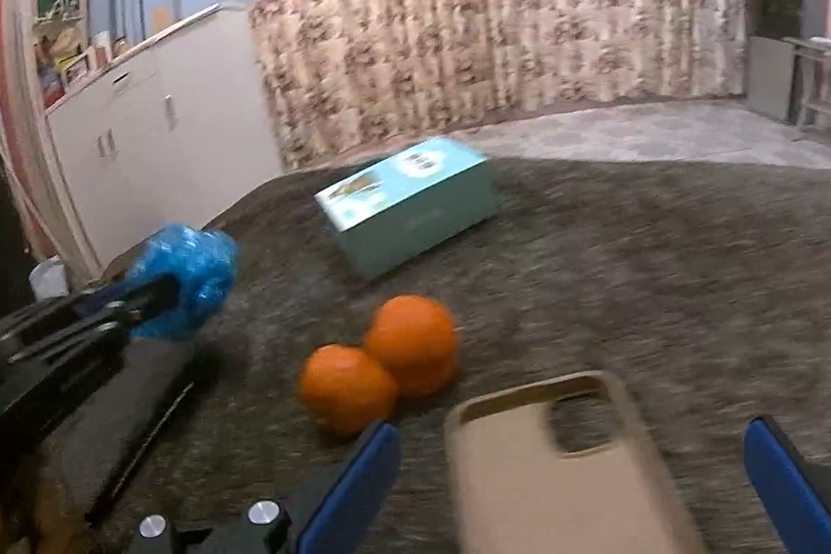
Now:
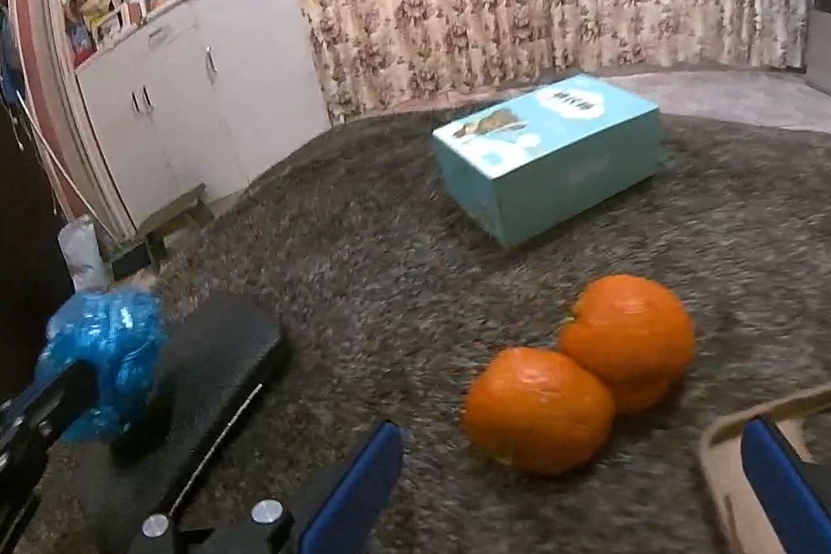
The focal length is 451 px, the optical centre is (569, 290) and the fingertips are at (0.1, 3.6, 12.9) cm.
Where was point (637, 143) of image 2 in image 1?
[468, 192]
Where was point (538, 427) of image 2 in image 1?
[335, 397]
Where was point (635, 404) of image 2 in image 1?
[416, 389]
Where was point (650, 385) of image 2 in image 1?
[425, 375]
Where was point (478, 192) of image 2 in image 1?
[342, 239]
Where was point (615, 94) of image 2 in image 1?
[457, 151]
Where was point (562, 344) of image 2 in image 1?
[362, 344]
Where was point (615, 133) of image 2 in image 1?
[445, 186]
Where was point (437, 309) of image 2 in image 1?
[311, 328]
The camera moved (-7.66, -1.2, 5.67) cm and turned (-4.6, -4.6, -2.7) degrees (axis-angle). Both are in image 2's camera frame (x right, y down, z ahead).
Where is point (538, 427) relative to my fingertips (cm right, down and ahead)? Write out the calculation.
Match in image 1: (335, 397)
Lens distortion: too large to triangulate
Estimated depth ≈ 11.7 cm
Right of the camera ≈ -0.9 cm
Down from the camera ≈ 3.7 cm
Offset = (right, down, depth) − fingertips = (-0.9, 3.7, 11.7) − (0.1, 3.6, 12.9) = (-1.0, 0.1, -1.2) cm
Between the fingers? yes
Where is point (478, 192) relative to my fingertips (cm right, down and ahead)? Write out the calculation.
Match in image 1: (342, 239)
Lens distortion: too large to triangulate
Estimated depth ≈ 20.9 cm
Right of the camera ≈ -4.4 cm
Down from the camera ≈ -4.7 cm
Offset = (right, down, depth) − fingertips = (-4.4, -4.7, 20.9) − (0.1, 3.6, 12.9) = (-4.5, -8.3, 8.0) cm
Between the fingers? no
